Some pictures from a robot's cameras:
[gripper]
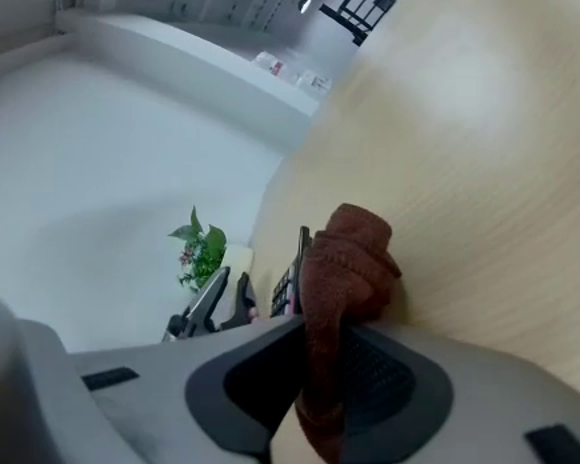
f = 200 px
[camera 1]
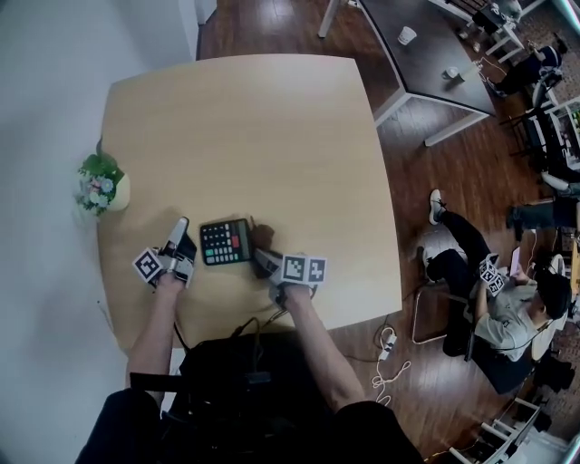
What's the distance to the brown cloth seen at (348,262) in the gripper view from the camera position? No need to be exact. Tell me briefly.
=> 4 inches or so.
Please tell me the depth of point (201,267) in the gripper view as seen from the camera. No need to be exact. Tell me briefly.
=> Maybe 19 inches.
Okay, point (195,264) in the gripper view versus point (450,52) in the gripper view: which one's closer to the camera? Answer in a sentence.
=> Pretty sure it's point (450,52) in the gripper view.
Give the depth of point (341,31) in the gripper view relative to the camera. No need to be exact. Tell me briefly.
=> 128 inches from the camera.
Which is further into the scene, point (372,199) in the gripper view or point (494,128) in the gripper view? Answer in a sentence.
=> Point (372,199) in the gripper view is the more distant one.
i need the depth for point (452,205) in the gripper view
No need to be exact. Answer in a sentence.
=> I'd say 4 inches.
